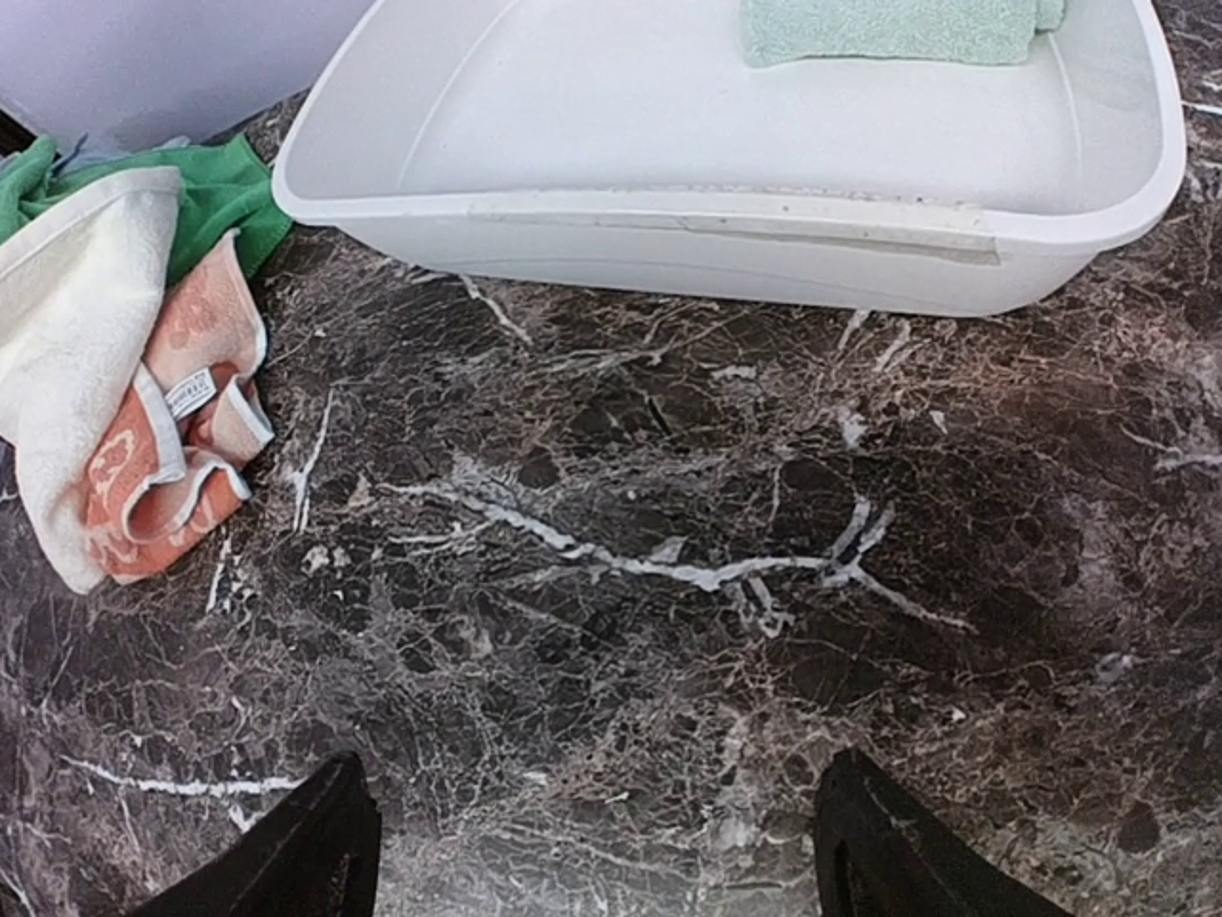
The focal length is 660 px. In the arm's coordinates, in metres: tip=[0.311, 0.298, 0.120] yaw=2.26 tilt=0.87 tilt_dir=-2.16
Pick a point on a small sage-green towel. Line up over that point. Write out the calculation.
Small sage-green towel: at (783, 29)
Where the gripper would land: (711, 748)
Gap right in the image ~ 0.065 m
Gap up in the image ~ 0.287 m
Image right, in the arm's axes = (cos(yaw), sin(yaw)) = (cos(2.26), sin(2.26)) = (-0.636, 0.772)
Image up, in the arm's axes = (-sin(yaw), cos(yaw)) = (-0.772, -0.636)
Move = gap right * image right + gap up * image up = 0.065 * (-0.636, 0.772) + 0.287 * (-0.772, -0.636) = (-0.263, -0.132) m
New position = tip + move = (0.311, 0.298) + (-0.263, -0.132) = (0.048, 0.166) m
Length of the move = sqrt((-0.263)**2 + (-0.132)**2) = 0.294 m
Lined up before moving (within 0.02 m)? 0.294 >= 0.02, so no
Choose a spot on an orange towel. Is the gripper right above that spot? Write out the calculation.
Orange towel: at (163, 482)
Where the gripper would land: (711, 748)
Gap right in the image ~ -0.247 m
Gap up in the image ~ 0.103 m
Image right, in the arm's axes = (cos(yaw), sin(yaw)) = (cos(2.26), sin(2.26)) = (-0.636, 0.772)
Image up, in the arm's axes = (-sin(yaw), cos(yaw)) = (-0.772, -0.636)
Move = gap right * image right + gap up * image up = -0.247 * (-0.636, 0.772) + 0.103 * (-0.772, -0.636) = (0.078, -0.256) m
New position = tip + move = (0.311, 0.298) + (0.078, -0.256) = (0.389, 0.042) m
Length of the move = sqrt(0.078**2 + (-0.256)**2) = 0.268 m
Lined up (within 0.02 m)? 0.268 >= 0.02, so no
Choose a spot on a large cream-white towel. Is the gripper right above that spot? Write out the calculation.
Large cream-white towel: at (83, 272)
Where the gripper would land: (711, 748)
Gap right in the image ~ -0.296 m
Gap up in the image ~ 0.207 m
Image right, in the arm's axes = (cos(yaw), sin(yaw)) = (cos(2.26), sin(2.26)) = (-0.636, 0.772)
Image up, in the arm's axes = (-sin(yaw), cos(yaw)) = (-0.772, -0.636)
Move = gap right * image right + gap up * image up = -0.296 * (-0.636, 0.772) + 0.207 * (-0.772, -0.636) = (0.028, -0.360) m
New position = tip + move = (0.311, 0.298) + (0.028, -0.360) = (0.339, -0.062) m
Length of the move = sqrt(0.028**2 + (-0.360)**2) = 0.361 m
Lined up (within 0.02 m)? 0.361 >= 0.02, so no
